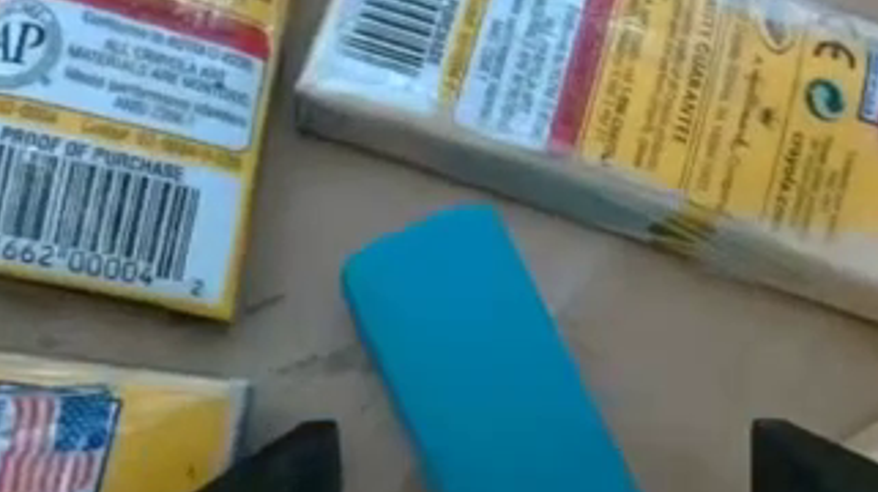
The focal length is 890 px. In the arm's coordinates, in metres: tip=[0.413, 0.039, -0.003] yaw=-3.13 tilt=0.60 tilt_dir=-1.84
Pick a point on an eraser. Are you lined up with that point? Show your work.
Eraser: at (507, 444)
Spot straight below the gripper: (537, 450)
Gap right in the picture ≈ -0.007 m
Gap up in the picture ≈ -0.001 m
Picture right, in the arm's axes = (cos(yaw), sin(yaw)) = (cos(-3.13), sin(-3.13)) = (-1.000, -0.012)
Picture up, in the arm's axes = (-sin(yaw), cos(yaw)) = (0.012, -1.000)
Move = gap right × picture right + gap up × picture up = -0.007 × (-1.000, -0.012) + (-0.001) × (0.012, -1.000) = (0.007, 0.001) m
Goal = tip + move = (0.413, 0.039) + (0.007, 0.001) = (0.420, 0.040) m
Distance to move = √(0.007² + 0.001²) = 0.007 m
Lined up (within 0.02 m)? 0.007 < 0.02, so yes
